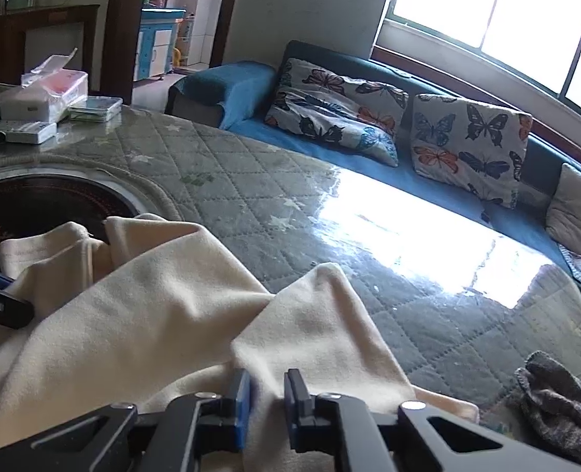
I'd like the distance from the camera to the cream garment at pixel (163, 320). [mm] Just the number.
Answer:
185
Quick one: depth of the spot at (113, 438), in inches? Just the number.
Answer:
2.5
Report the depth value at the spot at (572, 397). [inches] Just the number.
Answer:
8.8
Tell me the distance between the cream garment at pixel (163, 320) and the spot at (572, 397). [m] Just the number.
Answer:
0.305
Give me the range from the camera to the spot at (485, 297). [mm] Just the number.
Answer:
346
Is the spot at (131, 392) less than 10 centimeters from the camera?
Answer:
No.
